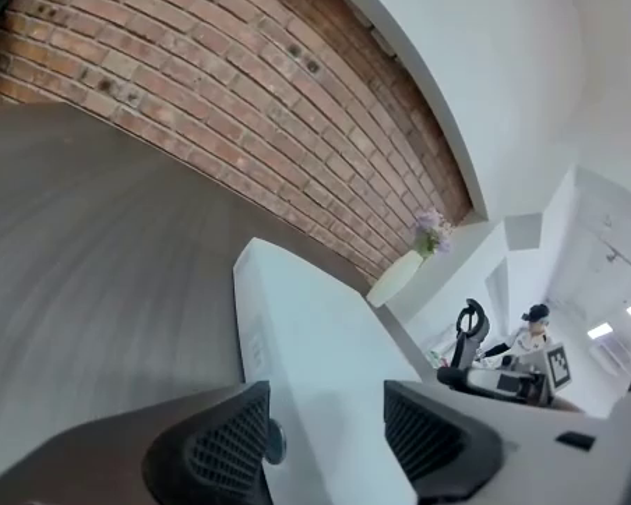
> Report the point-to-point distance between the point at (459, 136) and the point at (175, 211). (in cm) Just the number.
93.0
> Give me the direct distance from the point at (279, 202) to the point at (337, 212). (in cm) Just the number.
23.0
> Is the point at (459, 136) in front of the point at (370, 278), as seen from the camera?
yes
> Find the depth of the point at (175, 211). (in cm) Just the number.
34.5
